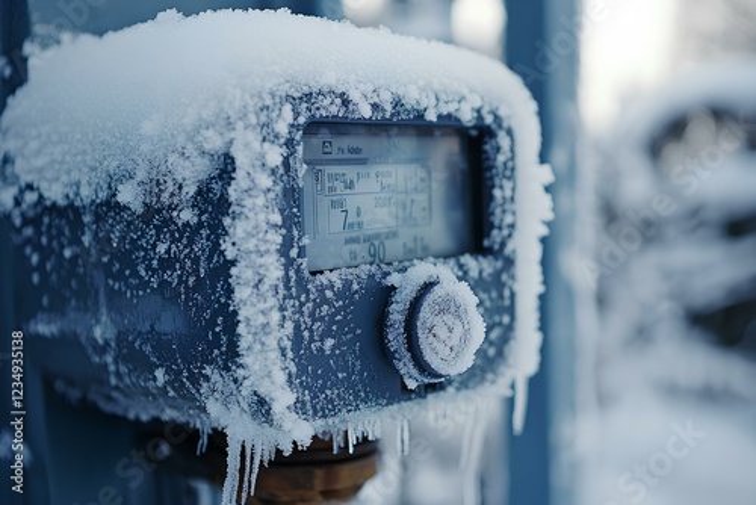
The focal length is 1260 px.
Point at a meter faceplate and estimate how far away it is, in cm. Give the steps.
Position in the image: (386, 194)
Endpoints: (303, 197), (478, 188)
Size in the image = sqrt((478 - 303)^2 + (197 - 188)^2) = 175 px
Real size: about 9.0 cm
Distance from the camera = focal length * real size / size in the image = 1260 * 9.0 / 175 = 64.8 cm
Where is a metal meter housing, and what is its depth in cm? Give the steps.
Position in the image: (387, 247)
Endpoints: (357, 407), (421, 120)
Size in the image = sqrt((421 - 357)^2 + (407 - 120)^2) = 294 px
Real size: about 14.8 cm
Distance from the camera = focal length * real size / size in the image = 1260 * 14.8 / 294 = 63.4 cm
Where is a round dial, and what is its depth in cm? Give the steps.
Position in the image: (431, 325)
Endpoints: (430, 265), (434, 381)
Size in the image = sqrt((434 - 430)^2 + (381 - 265)^2) = 116 px
Real size: about 5.7 cm
Distance from the camera = focal length * real size / size in the image = 1260 * 5.7 / 116 = 61.9 cm
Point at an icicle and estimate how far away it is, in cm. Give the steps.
Position in the image: (519, 404)
Endpoints: (517, 434), (522, 375)
Size in the image = sqrt((522 - 517)^2 + (434 - 375)^2) = 59 px
Real size: about 3.6 cm
Distance from the camera = focal length * real size / size in the image = 1260 * 3.6 / 59 = 76.9 cm
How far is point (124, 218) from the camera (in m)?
0.603
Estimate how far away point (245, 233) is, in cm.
55.8
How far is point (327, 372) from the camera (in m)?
0.594
